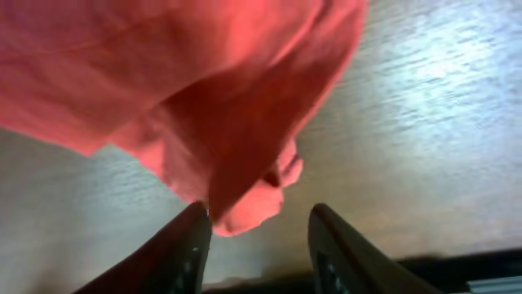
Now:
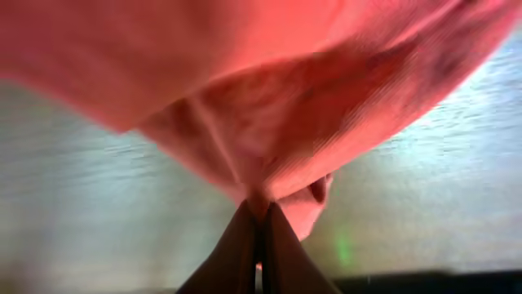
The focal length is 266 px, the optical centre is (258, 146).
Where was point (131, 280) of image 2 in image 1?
hidden
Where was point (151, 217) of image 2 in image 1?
[151, 223]
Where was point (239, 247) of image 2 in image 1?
on the gripper
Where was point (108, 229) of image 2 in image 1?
[119, 235]
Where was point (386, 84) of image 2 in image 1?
[313, 97]
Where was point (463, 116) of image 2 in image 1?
[402, 114]
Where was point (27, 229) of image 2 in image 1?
[54, 239]
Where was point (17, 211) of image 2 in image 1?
[44, 226]
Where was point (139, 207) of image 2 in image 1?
[139, 215]
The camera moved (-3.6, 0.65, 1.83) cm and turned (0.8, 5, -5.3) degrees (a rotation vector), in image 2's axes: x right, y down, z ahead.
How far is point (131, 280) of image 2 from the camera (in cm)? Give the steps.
In image 1: hidden, so can't triangulate
Depth by eye ≈ 26.2 cm
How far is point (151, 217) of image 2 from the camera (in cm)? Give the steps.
In image 1: (151, 223)
Lens distortion: small
Corrected for the turn = (151, 223) rotated by (-0.8, -5, 5.3) degrees = (115, 219)
Disparity in x = 115 - 151 = -36 px
Pixels from centre = 115 - 258 = -143 px
Depth = (focal length * move right - pixels from centre * move ahead) / disparity = (266 * (-3.6) - (-143) * 1.83) / (-36) = (-957.6 - (-261.69)) / (-36) = -695.91 / (-36) = 19.3 cm
